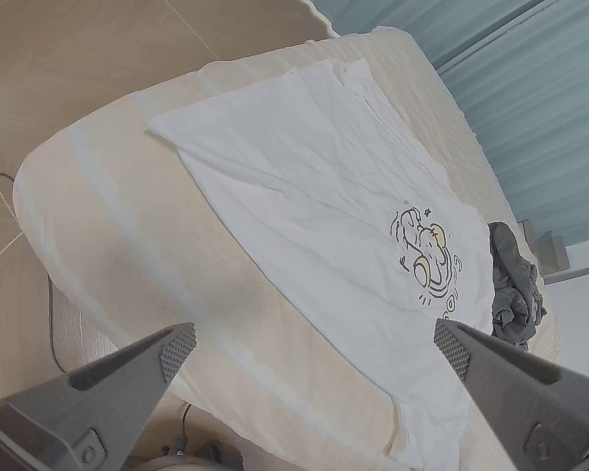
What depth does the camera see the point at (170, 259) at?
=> 19.2 cm
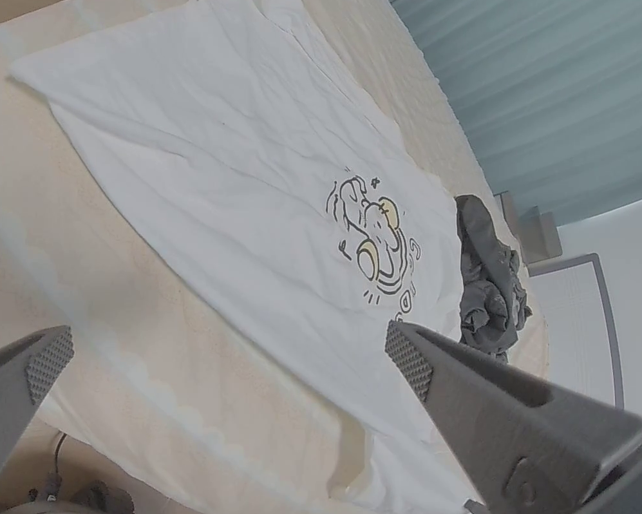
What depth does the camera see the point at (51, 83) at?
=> 14.8 cm
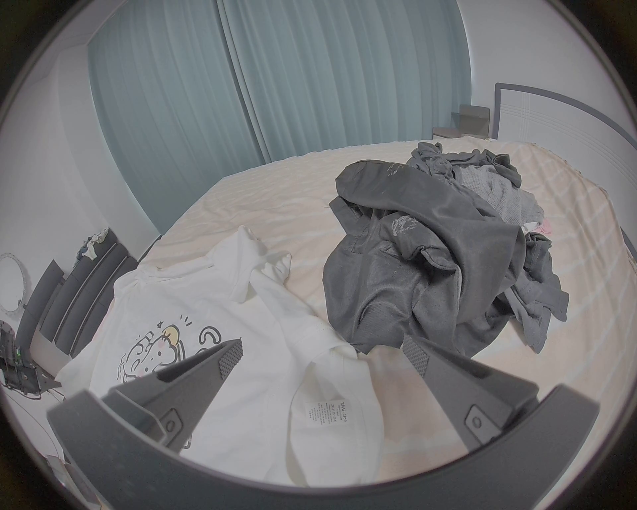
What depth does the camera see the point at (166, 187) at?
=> 127.3 cm
